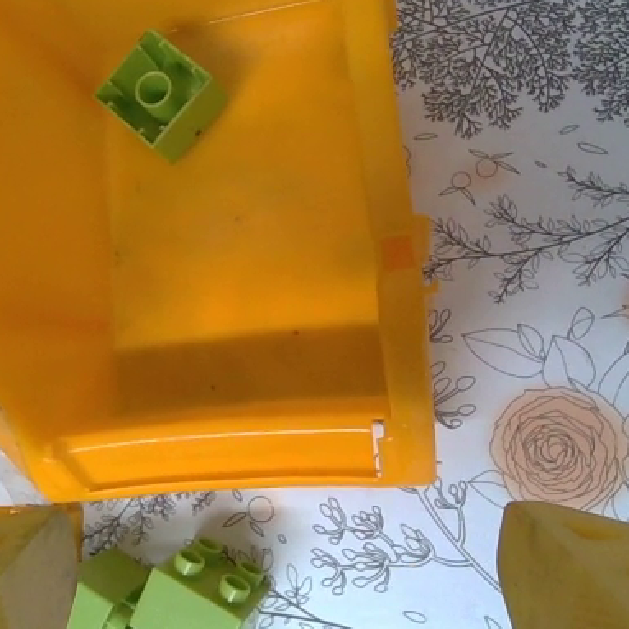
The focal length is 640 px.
To line up on the orange-yellow plastic bin @ (398, 242), the camera view shows the gripper should go up.
Measured sideways from the fingers, the position of the orange-yellow plastic bin @ (398, 242) is 2.5 centimetres to the right.
Looking down the gripper's axis, the fingertips are behind the orange-yellow plastic bin @ (398, 242) by 6.1 centimetres.
